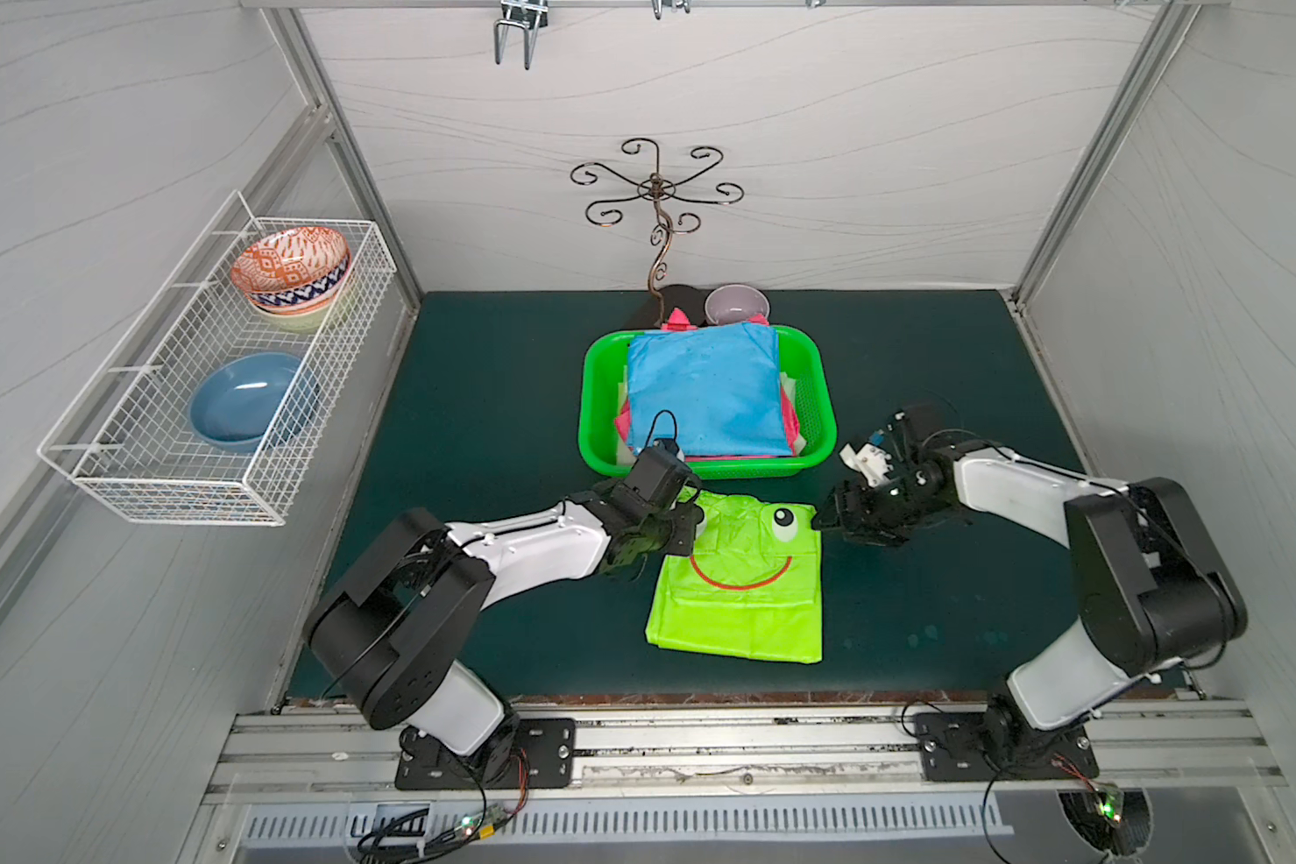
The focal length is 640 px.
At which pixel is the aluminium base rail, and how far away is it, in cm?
(619, 746), 76.7 cm
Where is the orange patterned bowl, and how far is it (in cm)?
(291, 270), 75.0 cm
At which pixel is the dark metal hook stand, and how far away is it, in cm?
(658, 190), 93.3 cm
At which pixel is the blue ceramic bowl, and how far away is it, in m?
(233, 404), 0.668 m
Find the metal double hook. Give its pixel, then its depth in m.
(527, 8), 0.797 m
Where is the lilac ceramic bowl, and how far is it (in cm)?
(724, 304), 115.3 cm
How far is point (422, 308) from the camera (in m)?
1.24
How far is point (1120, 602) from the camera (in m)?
0.47
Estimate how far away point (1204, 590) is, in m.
0.47
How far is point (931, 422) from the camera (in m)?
0.79
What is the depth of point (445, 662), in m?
0.47
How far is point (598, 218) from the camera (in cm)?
87.0
